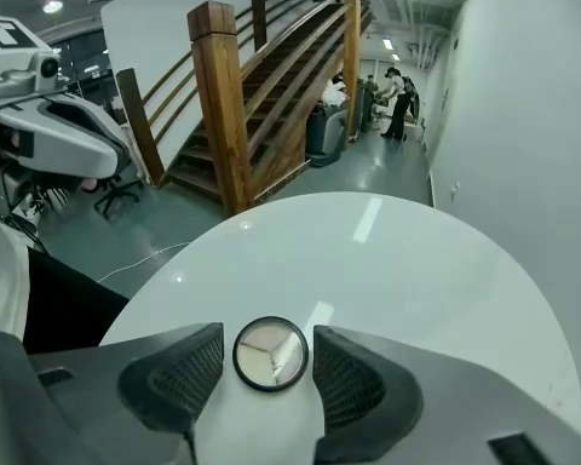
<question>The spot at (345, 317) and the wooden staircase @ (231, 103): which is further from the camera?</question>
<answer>the wooden staircase @ (231, 103)</answer>
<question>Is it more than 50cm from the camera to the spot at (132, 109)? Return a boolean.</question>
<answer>true</answer>
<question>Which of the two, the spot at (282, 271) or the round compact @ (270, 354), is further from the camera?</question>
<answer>the spot at (282, 271)</answer>
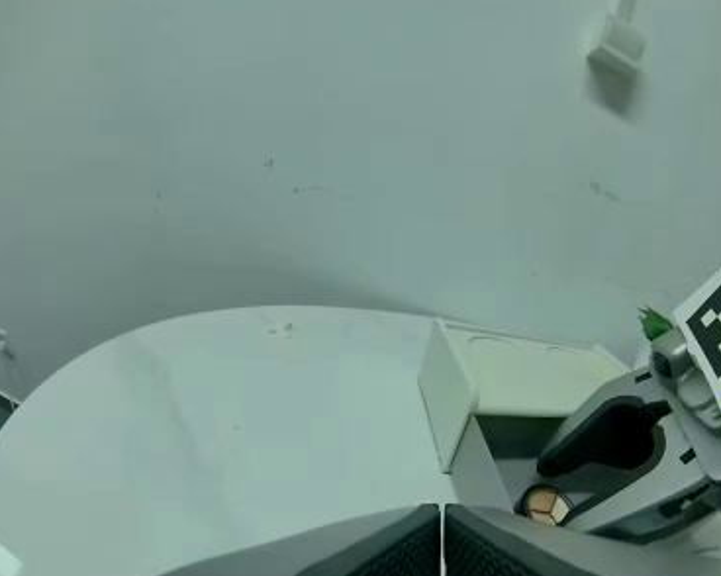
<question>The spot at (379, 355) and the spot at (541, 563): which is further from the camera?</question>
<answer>the spot at (379, 355)</answer>
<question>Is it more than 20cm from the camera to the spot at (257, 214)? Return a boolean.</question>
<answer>true</answer>
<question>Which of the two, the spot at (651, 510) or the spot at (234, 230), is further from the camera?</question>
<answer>the spot at (234, 230)</answer>
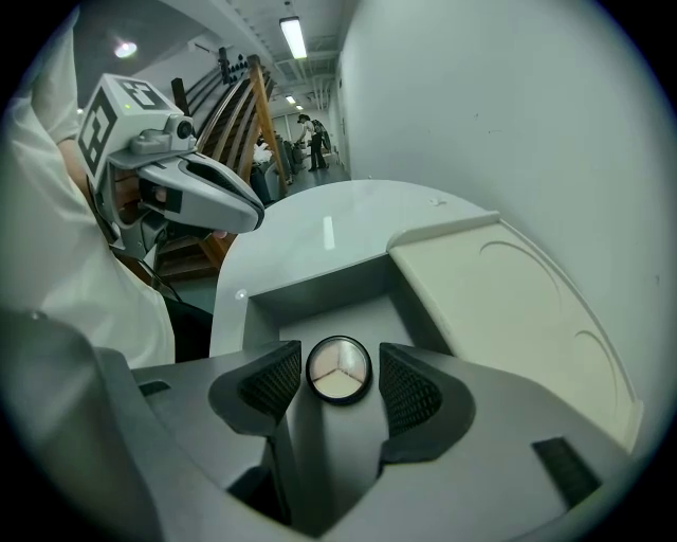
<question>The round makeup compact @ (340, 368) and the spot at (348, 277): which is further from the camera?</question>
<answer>the spot at (348, 277)</answer>
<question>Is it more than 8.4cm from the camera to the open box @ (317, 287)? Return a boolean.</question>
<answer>true</answer>
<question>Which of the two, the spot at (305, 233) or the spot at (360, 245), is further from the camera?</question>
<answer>the spot at (305, 233)</answer>
